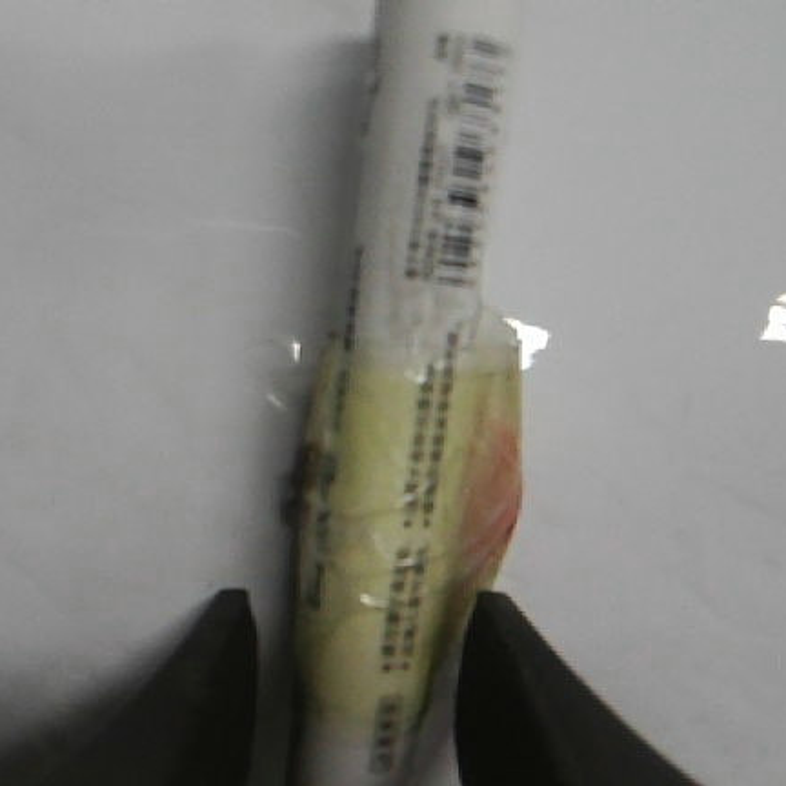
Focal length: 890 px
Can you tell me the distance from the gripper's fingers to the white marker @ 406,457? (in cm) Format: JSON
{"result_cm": 3.1}

